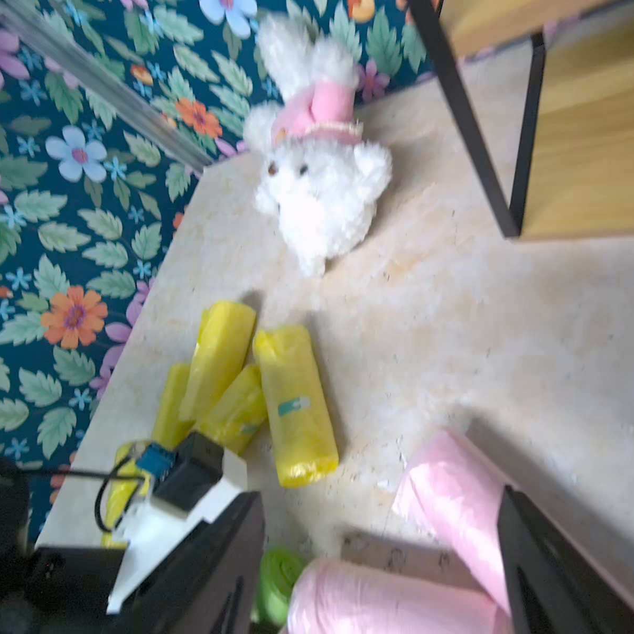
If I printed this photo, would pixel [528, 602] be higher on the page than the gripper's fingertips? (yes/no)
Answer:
No.
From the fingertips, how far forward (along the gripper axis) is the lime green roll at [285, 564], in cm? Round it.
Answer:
The lime green roll at [285, 564]: 10cm.
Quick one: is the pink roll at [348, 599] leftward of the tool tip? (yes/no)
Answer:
yes
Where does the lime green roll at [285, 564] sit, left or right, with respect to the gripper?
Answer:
Should be left.
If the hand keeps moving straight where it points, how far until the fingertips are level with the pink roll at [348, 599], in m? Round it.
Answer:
Roughly 0.06m ahead of the tips.
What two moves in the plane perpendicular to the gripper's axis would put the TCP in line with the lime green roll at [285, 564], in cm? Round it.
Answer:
It's 7cm to the left and 20cm down.
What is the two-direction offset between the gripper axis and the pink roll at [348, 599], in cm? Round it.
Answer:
You'd move 2cm to the left and 16cm down.
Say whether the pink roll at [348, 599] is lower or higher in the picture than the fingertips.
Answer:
In the picture, the pink roll at [348, 599] appears lower than the fingertips.
